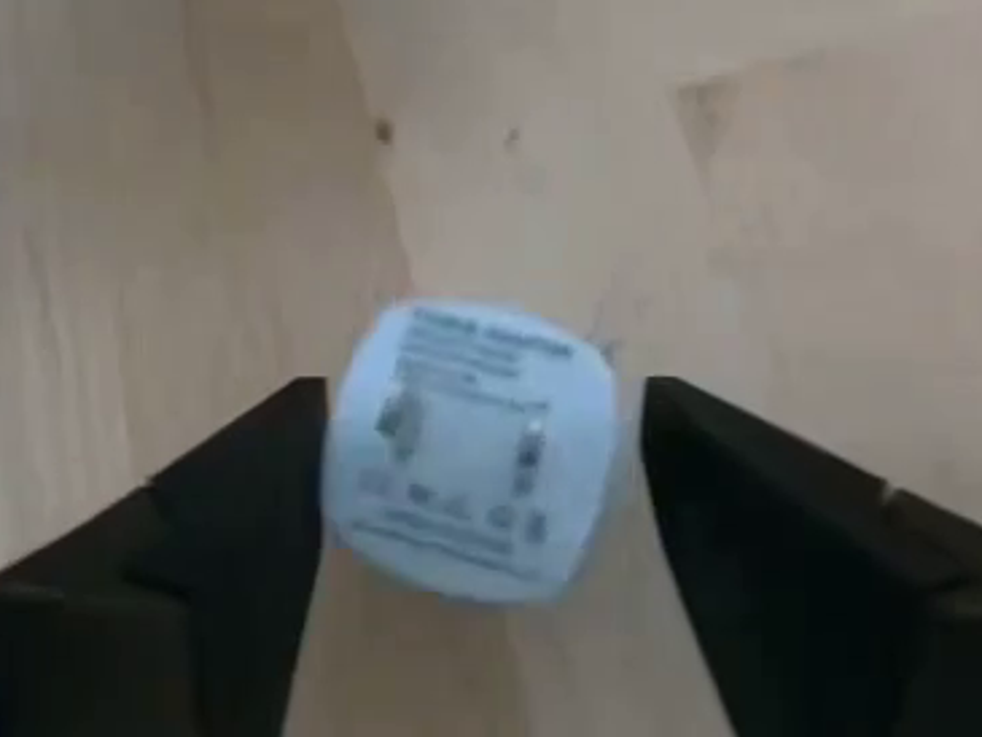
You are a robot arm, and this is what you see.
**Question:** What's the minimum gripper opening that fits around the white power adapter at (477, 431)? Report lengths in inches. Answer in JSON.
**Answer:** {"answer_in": 1.1}

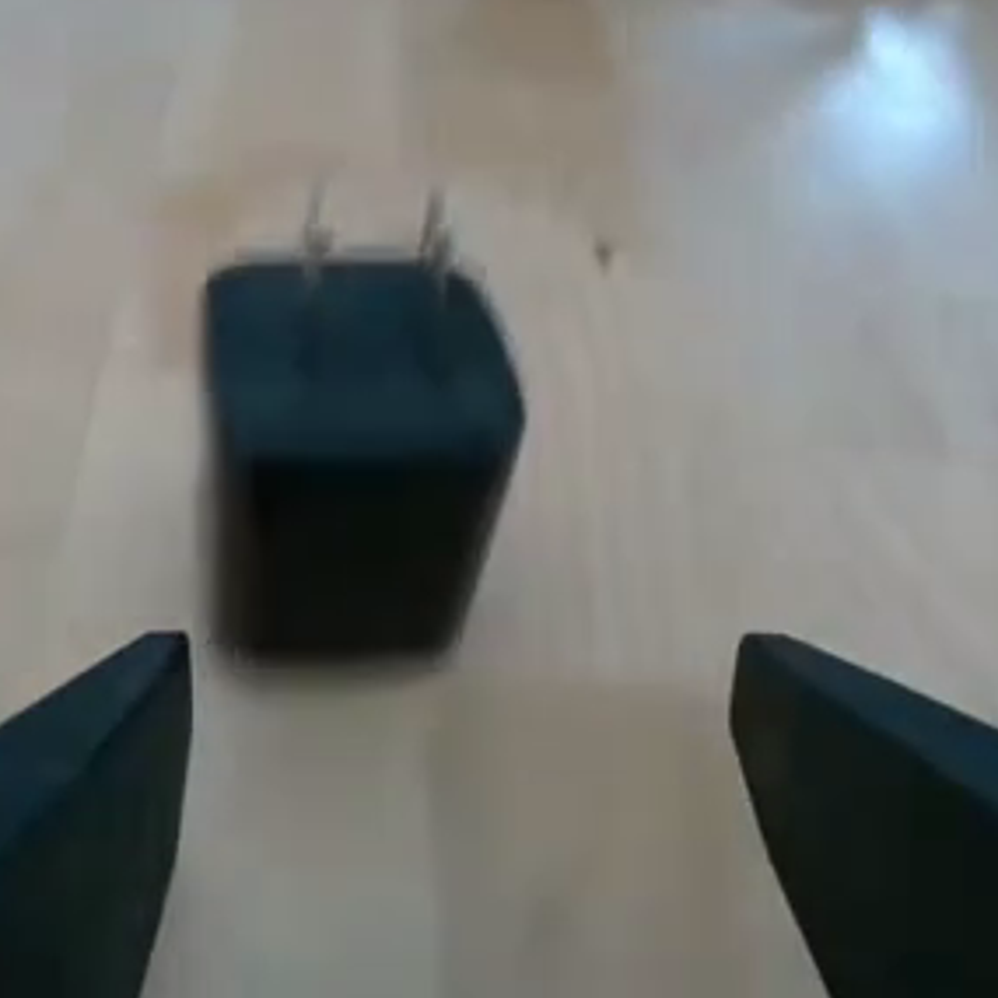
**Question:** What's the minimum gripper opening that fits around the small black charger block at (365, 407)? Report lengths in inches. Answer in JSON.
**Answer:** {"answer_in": 1.2}

